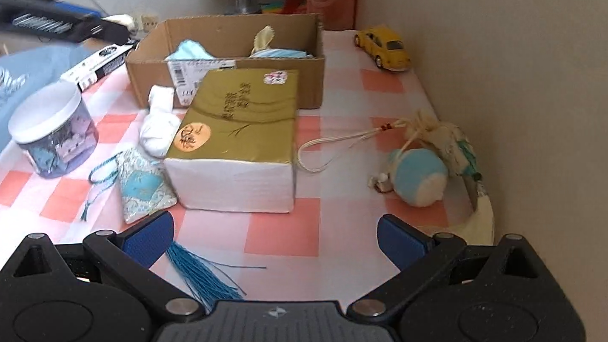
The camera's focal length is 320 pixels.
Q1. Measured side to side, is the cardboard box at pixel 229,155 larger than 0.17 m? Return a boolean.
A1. false

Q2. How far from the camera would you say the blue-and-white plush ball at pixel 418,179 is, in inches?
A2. Close to 8.7 in.

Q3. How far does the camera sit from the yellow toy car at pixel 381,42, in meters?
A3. The camera is 0.413 m from the yellow toy car at pixel 381,42.

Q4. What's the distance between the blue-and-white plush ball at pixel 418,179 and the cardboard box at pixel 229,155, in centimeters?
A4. About 14.1 cm apart.

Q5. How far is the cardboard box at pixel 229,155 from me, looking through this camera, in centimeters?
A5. It's 21.9 cm away.

